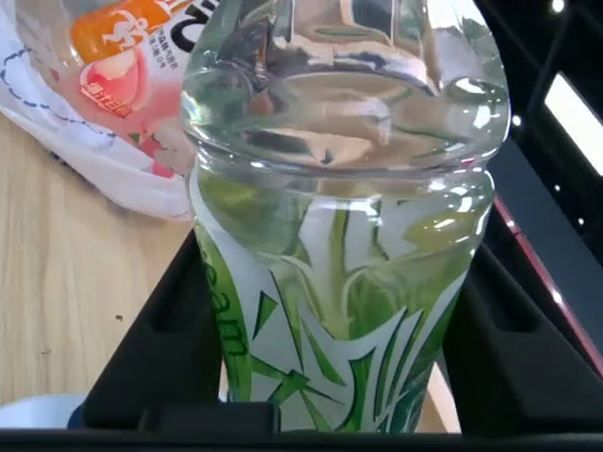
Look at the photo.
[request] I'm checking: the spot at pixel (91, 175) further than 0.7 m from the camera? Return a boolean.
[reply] false
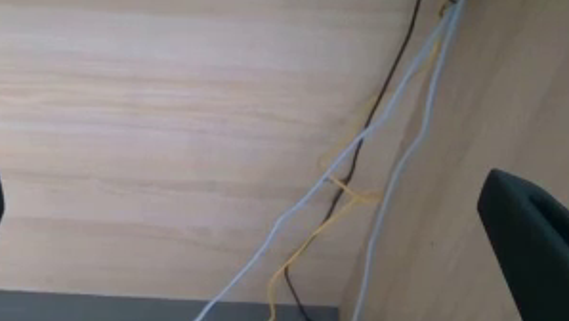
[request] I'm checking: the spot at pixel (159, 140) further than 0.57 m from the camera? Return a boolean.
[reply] true
